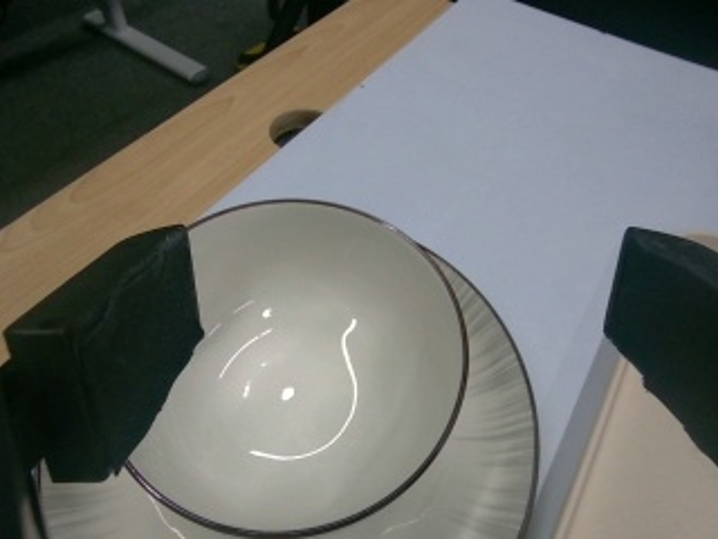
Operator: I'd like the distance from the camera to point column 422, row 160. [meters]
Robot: 0.313m.
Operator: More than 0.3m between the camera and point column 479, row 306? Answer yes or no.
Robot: No.
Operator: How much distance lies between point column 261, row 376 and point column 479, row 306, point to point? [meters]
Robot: 0.101m.
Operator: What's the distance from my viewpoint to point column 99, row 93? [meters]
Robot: 1.411m.
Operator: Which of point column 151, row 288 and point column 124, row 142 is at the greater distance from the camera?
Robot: Point column 124, row 142.
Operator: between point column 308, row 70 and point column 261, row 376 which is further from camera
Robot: Point column 308, row 70.
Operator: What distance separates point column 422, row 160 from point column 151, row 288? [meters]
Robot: 0.257m.
